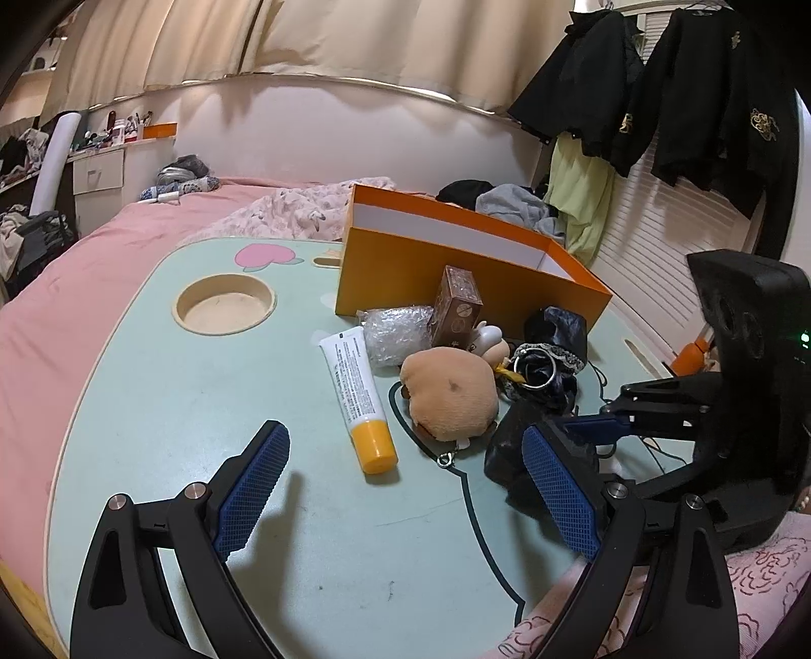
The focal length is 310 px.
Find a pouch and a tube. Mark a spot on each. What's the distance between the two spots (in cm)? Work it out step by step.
Pouch: at (512, 451), depth ≈ 13.0 cm
Tube: at (358, 396), depth ≈ 14.6 cm
Offset in the image plane ≈ 7.6 cm
Depth offset = 14.6 − 13.0 = 1.6 cm
Distance = √(offset in the image plane² + depth offset²) = √(7.6² + 1.6²) = 7.8 cm
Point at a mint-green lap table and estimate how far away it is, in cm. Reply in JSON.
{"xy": [178, 406], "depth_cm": 12.3}
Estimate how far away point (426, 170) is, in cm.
130.9
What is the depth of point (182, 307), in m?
0.183
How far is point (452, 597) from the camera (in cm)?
9.1
